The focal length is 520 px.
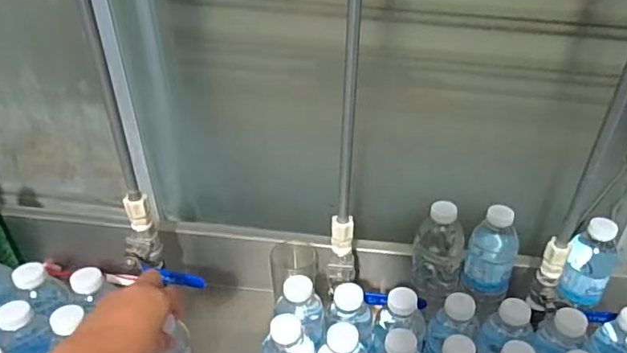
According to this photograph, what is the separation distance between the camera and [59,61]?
810 mm

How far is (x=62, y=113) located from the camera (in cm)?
84.7

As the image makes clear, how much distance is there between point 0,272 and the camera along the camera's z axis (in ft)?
2.053

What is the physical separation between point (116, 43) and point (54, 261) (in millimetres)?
369

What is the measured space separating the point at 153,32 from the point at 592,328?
26.27 inches

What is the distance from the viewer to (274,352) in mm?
535

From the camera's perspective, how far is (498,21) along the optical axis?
2.671 feet

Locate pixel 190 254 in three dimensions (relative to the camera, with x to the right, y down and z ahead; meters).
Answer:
(-0.178, 0.117, 0.772)

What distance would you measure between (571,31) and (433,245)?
45.6cm

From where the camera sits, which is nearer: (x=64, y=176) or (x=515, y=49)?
(x=515, y=49)

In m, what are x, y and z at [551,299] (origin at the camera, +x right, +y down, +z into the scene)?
(0.282, 0.145, 0.576)

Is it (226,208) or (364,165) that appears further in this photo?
(226,208)

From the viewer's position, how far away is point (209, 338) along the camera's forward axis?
2.285ft

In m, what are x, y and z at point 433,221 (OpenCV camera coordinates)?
(0.149, 0.056, 0.618)

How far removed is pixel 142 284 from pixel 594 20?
757 mm

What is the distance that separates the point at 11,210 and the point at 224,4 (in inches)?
17.72

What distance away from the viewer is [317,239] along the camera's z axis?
727mm

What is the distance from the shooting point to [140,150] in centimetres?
80.2

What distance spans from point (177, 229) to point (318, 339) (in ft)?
0.987

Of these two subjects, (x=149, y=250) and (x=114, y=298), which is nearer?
(x=114, y=298)

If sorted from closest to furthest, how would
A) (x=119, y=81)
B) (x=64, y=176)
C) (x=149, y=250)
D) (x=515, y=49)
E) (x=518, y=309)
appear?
(x=518, y=309)
(x=149, y=250)
(x=119, y=81)
(x=515, y=49)
(x=64, y=176)

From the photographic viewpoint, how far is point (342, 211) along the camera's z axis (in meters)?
0.591

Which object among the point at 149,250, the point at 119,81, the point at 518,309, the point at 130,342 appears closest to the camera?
the point at 130,342
